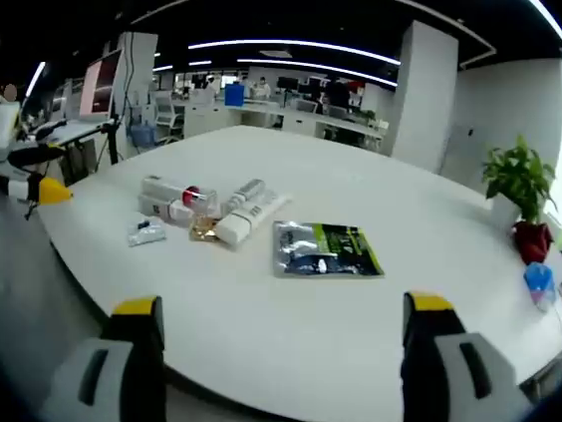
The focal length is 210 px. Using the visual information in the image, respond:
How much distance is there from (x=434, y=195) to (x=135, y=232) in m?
0.86

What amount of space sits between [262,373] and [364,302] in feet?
0.47

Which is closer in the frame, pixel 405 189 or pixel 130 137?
pixel 405 189

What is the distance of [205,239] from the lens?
0.29m

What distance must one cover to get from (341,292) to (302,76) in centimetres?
530.7

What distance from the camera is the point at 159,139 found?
2.97 meters

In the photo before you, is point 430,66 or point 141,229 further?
point 430,66

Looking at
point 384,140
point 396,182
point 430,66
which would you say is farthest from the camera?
point 384,140

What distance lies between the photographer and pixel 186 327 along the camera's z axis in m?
0.17

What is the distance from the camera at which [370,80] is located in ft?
13.00

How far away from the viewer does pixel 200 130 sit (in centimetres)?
268.1

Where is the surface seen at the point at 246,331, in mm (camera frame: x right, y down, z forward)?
(-33, 117, 177)

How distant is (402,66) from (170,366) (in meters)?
3.27

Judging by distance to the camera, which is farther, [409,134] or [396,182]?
[409,134]

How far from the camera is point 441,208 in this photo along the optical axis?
518mm

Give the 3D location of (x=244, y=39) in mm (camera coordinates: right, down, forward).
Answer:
(-831, -3855, 3499)

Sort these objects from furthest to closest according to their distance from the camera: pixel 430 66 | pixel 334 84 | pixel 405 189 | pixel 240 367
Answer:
pixel 334 84
pixel 430 66
pixel 405 189
pixel 240 367

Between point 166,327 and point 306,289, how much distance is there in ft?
0.53

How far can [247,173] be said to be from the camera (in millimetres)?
517

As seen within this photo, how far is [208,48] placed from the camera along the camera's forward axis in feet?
12.83

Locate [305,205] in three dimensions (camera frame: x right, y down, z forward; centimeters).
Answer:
(4.8, -1.2, 41.2)

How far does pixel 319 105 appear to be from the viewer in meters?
3.46

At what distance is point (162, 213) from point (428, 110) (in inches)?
112.18
